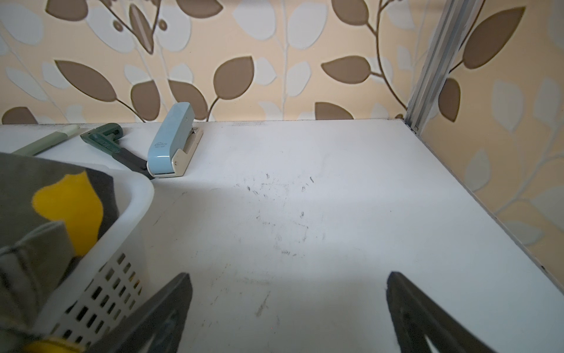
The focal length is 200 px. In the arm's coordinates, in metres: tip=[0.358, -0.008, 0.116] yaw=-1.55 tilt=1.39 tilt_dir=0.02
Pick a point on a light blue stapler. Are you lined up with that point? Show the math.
Light blue stapler: pixel (172, 143)
Going straight down, the gripper lands at: (284, 351)
Offset right in the image ~ -0.171 m
Offset up in the image ~ 0.223 m
Image right, in the arm's axes = (cos(yaw), sin(yaw)) = (cos(-1.55), sin(-1.55)) = (0.021, -1.000)
Image up, in the arm's axes = (-sin(yaw), cos(yaw)) = (1.000, 0.021)
Move = offset right * image right + offset up * image up = -0.171 * (0.021, -1.000) + 0.223 * (1.000, 0.021) = (0.219, 0.176) m
Target = tip + move = (0.358, -0.008) + (0.219, 0.176) = (0.577, 0.168) m
Length of the move = sqrt(0.219**2 + 0.176**2) = 0.281 m
Lined up (within 0.02 m)? 0.281 >= 0.02, so no
